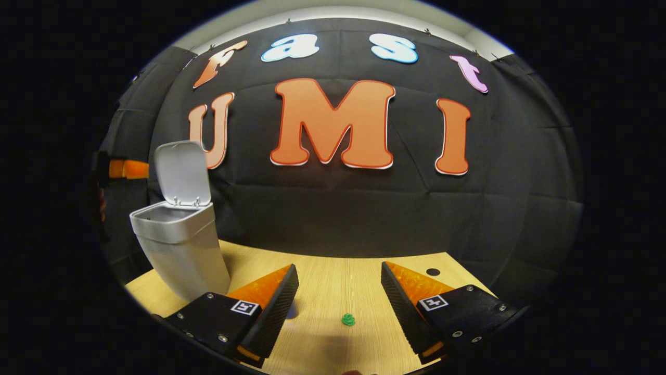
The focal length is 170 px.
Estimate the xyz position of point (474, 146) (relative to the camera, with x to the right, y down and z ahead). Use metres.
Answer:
(0.549, -0.200, 0.463)

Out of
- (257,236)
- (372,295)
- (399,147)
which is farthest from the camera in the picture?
(257,236)

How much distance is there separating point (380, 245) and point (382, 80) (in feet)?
2.168

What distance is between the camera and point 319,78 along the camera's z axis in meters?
0.443

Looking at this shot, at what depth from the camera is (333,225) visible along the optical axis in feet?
1.823

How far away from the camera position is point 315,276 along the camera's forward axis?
1.543ft

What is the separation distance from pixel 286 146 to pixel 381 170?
12.01 inches

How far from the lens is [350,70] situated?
0.435m

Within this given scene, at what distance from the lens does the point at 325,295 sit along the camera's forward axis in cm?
38.2

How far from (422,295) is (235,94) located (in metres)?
0.740

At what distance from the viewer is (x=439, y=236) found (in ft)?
1.803

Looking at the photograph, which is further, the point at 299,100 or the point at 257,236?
the point at 257,236

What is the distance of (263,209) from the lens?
55.8 cm

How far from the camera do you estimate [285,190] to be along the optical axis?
53.3 centimetres

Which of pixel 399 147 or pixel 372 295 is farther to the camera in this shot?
pixel 399 147

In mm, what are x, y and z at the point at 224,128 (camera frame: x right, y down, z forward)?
(-390, -252, 464)

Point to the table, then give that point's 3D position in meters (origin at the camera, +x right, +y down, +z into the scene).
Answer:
(333, 281), at (-0.003, 0.313, 0.448)

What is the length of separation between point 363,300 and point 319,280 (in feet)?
0.518
